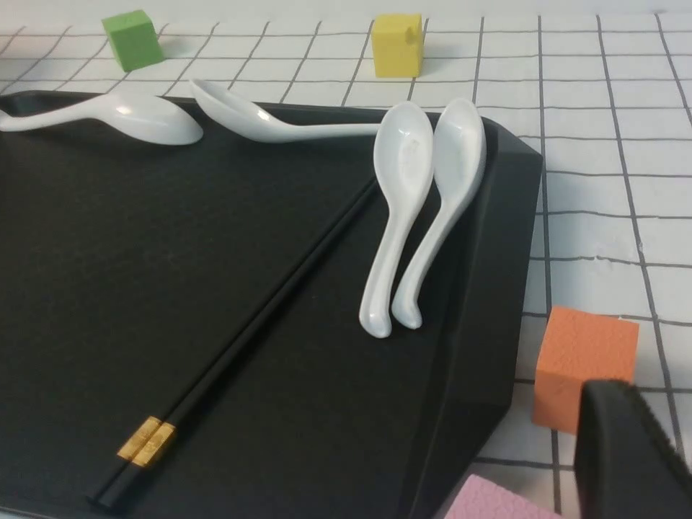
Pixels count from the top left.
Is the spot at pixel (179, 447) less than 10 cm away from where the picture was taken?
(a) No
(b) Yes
a
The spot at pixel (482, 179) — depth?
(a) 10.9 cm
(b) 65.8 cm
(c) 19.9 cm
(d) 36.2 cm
d
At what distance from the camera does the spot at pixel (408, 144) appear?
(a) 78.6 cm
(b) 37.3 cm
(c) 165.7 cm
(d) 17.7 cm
b
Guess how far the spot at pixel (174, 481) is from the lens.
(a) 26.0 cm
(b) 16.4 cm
a
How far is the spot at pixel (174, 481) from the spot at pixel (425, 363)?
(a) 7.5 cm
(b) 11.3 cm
b
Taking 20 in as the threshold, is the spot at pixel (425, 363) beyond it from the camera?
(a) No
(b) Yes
a
